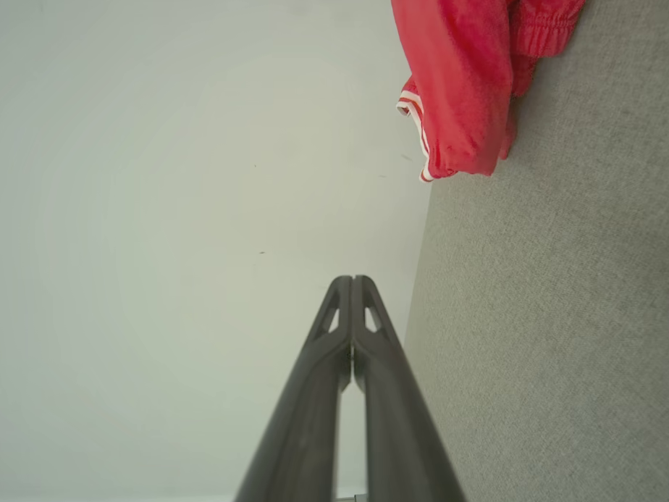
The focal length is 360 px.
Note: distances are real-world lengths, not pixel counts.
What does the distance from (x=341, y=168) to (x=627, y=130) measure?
1.398 ft

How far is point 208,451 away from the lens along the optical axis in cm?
78.7

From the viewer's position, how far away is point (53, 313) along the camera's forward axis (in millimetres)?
614

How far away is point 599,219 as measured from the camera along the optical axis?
14.2 cm

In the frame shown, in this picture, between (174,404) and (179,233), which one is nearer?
(179,233)

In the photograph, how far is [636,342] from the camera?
12.6cm

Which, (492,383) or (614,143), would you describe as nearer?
(614,143)

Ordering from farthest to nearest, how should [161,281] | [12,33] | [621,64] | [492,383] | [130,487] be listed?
1. [130,487]
2. [161,281]
3. [12,33]
4. [492,383]
5. [621,64]

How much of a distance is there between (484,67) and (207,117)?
42.2cm

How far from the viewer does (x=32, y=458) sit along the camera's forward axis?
768 millimetres

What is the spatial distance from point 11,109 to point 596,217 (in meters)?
0.65

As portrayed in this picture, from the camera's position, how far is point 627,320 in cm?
13.0

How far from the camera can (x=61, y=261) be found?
57.7cm

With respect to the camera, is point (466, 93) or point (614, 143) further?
point (466, 93)

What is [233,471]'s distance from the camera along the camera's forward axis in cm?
82.1

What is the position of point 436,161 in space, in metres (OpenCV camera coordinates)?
(0.057, -0.050, 0.197)

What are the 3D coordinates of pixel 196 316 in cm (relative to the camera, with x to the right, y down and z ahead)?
(-23.5, 11.2, 62.9)

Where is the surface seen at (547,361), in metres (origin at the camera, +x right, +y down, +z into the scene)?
(0.110, 0.058, 0.175)

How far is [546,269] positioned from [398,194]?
1.284 ft

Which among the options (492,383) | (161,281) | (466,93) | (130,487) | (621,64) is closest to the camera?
(621,64)

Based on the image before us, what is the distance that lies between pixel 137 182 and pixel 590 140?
549 mm

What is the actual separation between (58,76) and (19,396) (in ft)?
1.96

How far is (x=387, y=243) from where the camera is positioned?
59.0 cm
